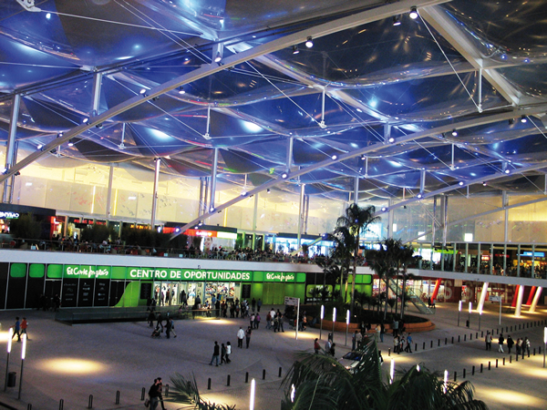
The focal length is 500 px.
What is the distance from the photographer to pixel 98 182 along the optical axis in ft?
148

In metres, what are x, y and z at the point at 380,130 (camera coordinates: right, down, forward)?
(7.01, -4.86, 32.53)

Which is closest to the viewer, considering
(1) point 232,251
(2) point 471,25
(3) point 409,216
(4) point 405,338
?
(2) point 471,25

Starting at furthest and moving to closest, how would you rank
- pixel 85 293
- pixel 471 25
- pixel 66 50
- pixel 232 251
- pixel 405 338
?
pixel 232 251 → pixel 85 293 → pixel 405 338 → pixel 66 50 → pixel 471 25

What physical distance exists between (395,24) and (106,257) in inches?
928

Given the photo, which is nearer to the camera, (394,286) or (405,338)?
(405,338)

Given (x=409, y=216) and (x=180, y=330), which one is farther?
(x=409, y=216)

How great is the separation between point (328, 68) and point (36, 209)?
72.9ft

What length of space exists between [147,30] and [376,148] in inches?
682

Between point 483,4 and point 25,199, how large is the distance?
38432 millimetres

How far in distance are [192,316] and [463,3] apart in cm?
2413

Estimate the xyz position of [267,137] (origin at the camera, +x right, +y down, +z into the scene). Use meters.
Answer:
(-0.41, -4.71, 34.44)

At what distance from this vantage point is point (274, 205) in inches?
2293

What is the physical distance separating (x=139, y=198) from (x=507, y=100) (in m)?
34.5

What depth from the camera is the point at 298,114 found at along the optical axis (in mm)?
28859

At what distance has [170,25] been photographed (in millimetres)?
17375

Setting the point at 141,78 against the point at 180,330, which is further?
the point at 180,330

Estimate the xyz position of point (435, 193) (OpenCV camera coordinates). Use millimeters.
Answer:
(14523, -1023, 44594)

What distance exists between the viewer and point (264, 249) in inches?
2218

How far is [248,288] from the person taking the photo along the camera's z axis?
40781 millimetres

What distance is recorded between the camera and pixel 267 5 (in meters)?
14.9

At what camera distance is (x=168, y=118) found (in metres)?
31.3

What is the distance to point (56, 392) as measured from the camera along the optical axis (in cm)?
1376
